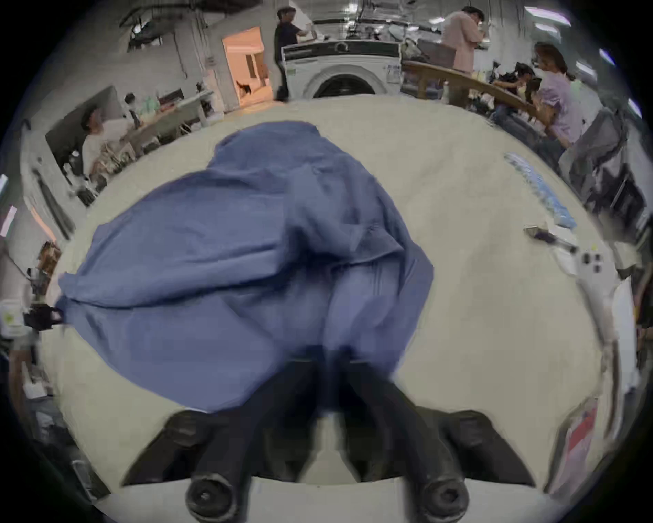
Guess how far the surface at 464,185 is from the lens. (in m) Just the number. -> 0.186
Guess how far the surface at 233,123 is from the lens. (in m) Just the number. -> 0.529
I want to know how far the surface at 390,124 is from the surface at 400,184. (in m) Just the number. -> 0.235
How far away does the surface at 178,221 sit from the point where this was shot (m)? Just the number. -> 0.168
